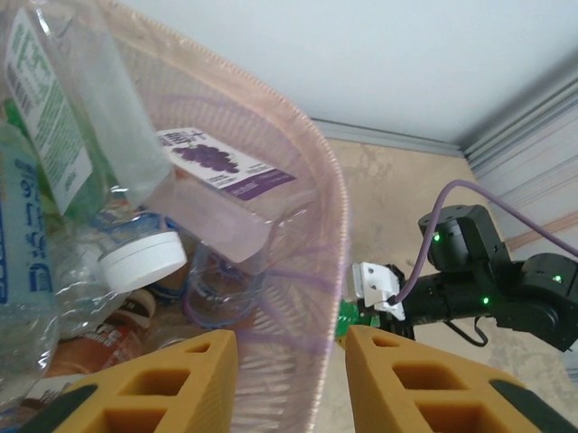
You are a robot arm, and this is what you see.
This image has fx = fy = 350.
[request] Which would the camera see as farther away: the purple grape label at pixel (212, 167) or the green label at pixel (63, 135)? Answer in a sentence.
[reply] The purple grape label is deeper.
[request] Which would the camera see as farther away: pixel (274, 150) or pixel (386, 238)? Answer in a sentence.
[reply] Pixel (386, 238) is deeper.
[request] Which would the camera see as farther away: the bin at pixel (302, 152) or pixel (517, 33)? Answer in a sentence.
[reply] Pixel (517, 33) is deeper.
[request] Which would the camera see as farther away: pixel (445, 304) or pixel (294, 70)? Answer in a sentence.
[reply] Pixel (294, 70) is deeper.
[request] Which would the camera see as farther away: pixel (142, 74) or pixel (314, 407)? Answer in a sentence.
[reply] Pixel (142, 74) is deeper.
